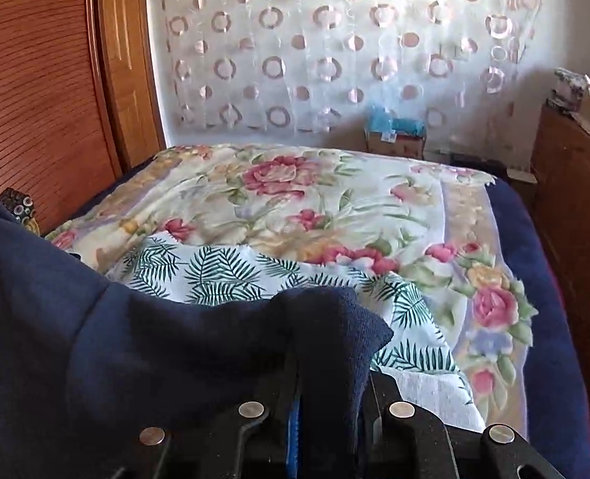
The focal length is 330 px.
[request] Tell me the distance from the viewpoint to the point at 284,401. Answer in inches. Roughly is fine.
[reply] 3 inches
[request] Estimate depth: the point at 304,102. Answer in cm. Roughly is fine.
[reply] 177 centimetres
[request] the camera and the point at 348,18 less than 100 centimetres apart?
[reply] no
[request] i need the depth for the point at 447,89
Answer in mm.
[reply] 1499 millimetres
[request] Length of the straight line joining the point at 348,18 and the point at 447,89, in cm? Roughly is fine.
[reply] 66 centimetres
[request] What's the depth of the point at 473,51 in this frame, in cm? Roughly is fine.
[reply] 133 centimetres
